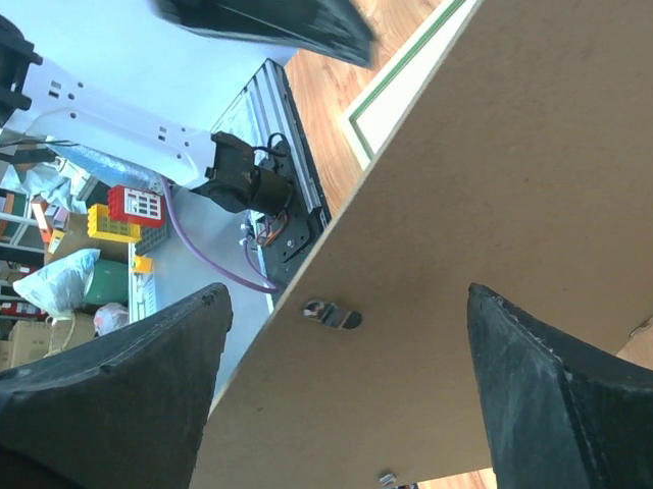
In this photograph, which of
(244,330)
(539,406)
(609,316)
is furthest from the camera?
(244,330)

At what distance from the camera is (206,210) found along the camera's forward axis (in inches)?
33.54

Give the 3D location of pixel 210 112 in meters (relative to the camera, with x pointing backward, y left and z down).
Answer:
(-0.884, 0.227, -0.262)

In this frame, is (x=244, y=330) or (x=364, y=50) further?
(x=244, y=330)

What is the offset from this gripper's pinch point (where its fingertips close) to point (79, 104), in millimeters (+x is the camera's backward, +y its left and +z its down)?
(-302, 250, -157)

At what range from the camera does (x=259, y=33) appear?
168 mm

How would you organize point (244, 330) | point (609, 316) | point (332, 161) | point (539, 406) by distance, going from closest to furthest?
point (539, 406)
point (609, 316)
point (332, 161)
point (244, 330)

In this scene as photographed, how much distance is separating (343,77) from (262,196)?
211mm

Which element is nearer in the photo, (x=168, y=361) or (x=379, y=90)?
(x=168, y=361)

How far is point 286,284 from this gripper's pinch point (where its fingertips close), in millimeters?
470

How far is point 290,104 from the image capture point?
731mm

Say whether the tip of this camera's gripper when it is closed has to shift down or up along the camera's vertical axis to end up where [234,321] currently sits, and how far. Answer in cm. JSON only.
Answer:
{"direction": "down", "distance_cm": 10.2}

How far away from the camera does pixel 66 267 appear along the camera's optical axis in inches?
110.26

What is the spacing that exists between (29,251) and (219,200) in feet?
13.040

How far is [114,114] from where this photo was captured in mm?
473

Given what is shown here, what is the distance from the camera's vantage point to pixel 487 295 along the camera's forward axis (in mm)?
124

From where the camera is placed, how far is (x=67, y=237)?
8.971ft

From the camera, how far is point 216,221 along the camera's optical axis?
810 mm

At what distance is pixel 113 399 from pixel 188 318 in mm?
35

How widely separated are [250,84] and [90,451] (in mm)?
841

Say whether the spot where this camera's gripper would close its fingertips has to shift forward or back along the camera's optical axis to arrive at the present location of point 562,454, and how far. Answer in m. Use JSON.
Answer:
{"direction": "back", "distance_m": 0.075}

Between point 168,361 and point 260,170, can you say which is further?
point 260,170

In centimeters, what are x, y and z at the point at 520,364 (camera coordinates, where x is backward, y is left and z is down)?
(-9.4, -4.3, 2.7)

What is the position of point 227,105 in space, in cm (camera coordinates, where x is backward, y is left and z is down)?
(-87.8, 19.4, -27.5)

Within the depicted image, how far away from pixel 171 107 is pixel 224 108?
0.098 m

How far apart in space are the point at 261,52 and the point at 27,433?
0.835m

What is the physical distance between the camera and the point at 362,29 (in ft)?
0.481
